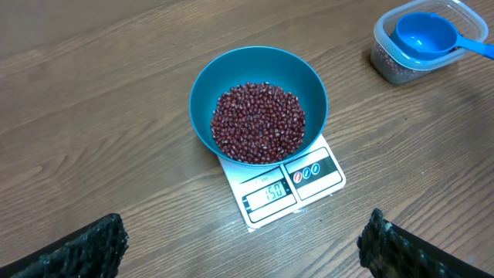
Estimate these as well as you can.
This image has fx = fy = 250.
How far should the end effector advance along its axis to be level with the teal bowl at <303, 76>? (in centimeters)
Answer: 26.7 centimeters
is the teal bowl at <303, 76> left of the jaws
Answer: No
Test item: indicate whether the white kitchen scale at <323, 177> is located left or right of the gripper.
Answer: Right
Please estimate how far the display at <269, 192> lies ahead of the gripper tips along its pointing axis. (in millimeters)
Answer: 206 millimeters
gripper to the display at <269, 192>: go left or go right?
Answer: Right
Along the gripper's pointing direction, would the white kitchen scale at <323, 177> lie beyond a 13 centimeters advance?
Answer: Yes
